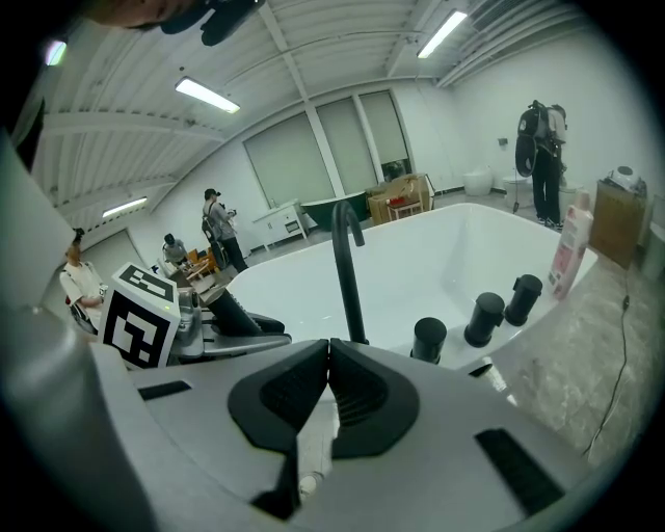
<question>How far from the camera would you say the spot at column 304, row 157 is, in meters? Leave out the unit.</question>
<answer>3.00</answer>
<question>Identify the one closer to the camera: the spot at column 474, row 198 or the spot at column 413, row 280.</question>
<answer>spot at column 413, row 280</answer>
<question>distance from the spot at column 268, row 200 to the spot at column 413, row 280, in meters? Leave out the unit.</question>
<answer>3.61</answer>
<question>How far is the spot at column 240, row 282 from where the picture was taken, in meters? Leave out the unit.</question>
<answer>0.87</answer>
